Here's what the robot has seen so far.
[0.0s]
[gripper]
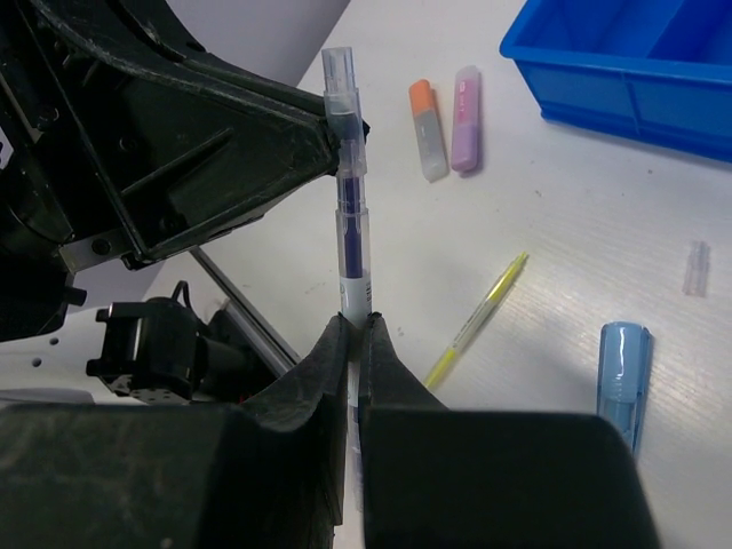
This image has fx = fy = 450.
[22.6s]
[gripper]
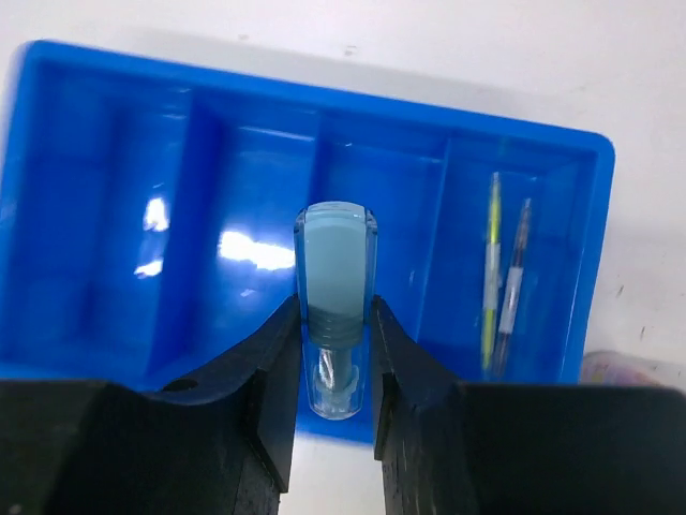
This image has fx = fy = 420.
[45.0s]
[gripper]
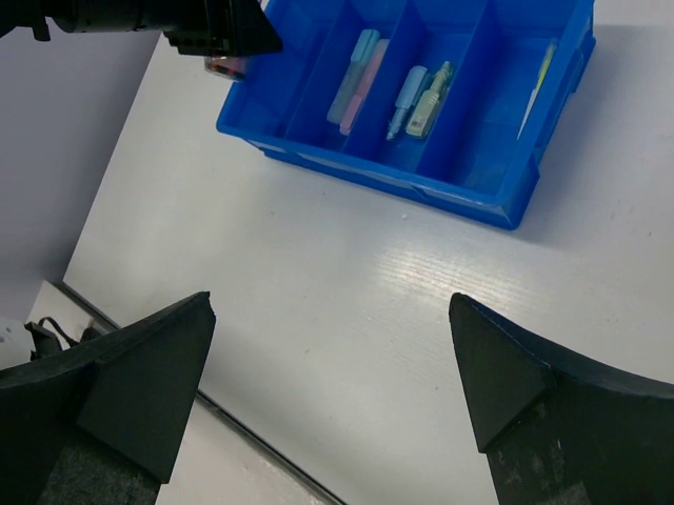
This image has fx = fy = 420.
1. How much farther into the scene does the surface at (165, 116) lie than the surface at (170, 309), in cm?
~56.7 cm
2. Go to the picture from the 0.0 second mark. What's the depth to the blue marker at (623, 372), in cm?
~26.4 cm
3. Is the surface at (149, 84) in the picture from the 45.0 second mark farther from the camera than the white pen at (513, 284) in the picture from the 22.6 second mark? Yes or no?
yes
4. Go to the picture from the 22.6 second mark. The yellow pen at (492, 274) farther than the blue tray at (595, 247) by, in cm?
~6.8 cm
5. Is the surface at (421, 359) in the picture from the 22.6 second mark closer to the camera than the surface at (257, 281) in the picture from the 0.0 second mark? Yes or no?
yes
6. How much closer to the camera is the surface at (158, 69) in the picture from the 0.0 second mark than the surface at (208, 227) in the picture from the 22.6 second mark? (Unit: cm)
18.1 cm
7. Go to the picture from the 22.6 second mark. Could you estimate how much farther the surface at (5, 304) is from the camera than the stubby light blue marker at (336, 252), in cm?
~11.3 cm
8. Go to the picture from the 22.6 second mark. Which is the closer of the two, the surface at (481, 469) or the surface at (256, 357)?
the surface at (481, 469)
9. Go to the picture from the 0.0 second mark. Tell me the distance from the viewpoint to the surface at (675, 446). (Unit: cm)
~24.8 cm
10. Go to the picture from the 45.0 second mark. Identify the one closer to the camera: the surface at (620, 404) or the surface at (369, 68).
the surface at (620, 404)
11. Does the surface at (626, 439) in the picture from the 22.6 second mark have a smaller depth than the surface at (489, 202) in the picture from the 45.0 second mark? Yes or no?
yes
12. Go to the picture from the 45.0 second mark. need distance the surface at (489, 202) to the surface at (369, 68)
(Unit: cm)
~25.0 cm
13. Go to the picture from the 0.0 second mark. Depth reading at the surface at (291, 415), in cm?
~7.1 cm
